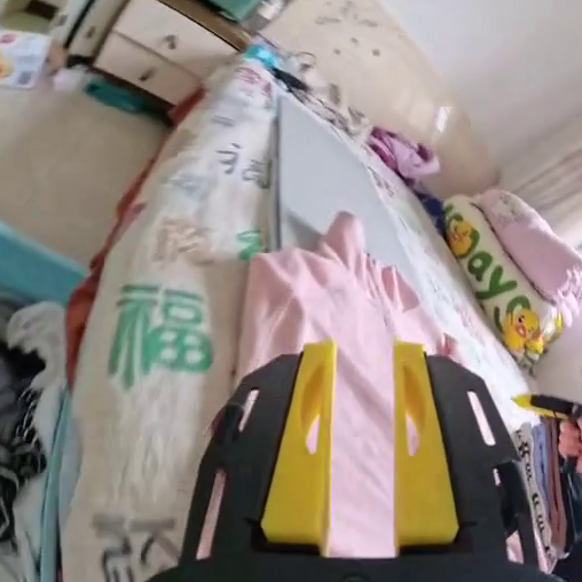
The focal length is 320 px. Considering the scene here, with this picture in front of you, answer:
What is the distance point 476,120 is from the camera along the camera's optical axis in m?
1.885

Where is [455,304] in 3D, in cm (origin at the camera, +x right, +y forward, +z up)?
(54.9, 98.7, -3.5)

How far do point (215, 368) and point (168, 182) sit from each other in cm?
29.7

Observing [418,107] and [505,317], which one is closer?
[505,317]

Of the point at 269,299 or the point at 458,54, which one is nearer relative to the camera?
the point at 269,299

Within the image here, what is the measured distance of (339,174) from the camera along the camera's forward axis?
2.969ft

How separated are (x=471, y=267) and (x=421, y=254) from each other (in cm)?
60.2

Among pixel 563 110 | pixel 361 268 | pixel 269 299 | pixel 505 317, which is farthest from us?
pixel 563 110

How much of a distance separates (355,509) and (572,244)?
87.66 inches

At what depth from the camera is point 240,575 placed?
4.4 cm

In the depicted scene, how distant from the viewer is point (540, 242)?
1188 millimetres

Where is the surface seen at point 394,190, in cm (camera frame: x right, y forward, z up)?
(47.2, 144.5, 48.7)

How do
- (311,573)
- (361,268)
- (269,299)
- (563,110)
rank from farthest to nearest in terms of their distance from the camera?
(563,110) > (361,268) > (269,299) > (311,573)

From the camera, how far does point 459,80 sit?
1680mm

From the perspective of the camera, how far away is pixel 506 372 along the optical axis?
1036 mm

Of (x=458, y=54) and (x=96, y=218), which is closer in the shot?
(x=96, y=218)

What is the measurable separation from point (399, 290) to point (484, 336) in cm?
70.8

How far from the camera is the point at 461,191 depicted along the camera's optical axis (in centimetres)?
222.7

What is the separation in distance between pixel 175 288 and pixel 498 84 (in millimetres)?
2442

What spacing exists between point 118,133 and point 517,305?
185.8 centimetres

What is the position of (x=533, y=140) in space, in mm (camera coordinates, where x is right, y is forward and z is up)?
(1816, 1932, 1289)

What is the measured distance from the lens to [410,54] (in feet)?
5.073

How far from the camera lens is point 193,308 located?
0.315 meters
